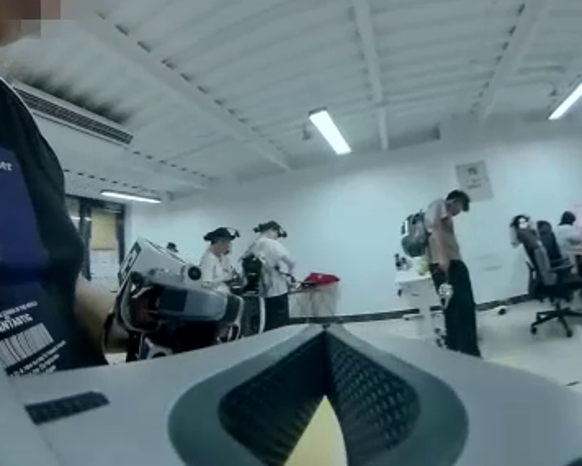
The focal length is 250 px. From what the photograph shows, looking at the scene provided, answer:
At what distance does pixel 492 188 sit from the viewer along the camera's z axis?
2.882 metres

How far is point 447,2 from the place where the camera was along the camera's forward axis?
3.972 ft

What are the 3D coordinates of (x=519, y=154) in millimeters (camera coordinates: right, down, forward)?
(3466, -1138, 2713)

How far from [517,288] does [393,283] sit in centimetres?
188.1

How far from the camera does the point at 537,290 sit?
5.797ft

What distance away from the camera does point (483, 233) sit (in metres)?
2.948

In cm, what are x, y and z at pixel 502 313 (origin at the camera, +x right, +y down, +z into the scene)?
(277.0, 115.5, 255.2)

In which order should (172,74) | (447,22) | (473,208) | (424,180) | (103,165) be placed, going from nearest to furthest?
(447,22)
(172,74)
(473,208)
(424,180)
(103,165)

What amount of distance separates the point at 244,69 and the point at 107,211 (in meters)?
4.806

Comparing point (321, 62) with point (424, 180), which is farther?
point (424, 180)

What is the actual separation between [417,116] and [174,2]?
130.58 inches

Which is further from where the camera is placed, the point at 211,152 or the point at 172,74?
the point at 211,152

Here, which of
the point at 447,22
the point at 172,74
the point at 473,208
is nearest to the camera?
the point at 447,22

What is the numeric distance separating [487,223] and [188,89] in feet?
13.723

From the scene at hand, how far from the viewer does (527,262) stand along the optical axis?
1973 mm

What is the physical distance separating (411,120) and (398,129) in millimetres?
329

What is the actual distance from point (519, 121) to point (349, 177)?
3.024 metres

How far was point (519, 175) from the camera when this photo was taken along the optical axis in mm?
2714

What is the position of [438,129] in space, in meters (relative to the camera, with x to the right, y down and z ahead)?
(2.433, -1.687, 3.411)

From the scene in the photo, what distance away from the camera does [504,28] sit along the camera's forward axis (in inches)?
51.69

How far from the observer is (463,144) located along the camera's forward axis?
3086 millimetres

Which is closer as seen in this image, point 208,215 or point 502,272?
point 502,272

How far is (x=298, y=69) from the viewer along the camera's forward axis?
212.5cm
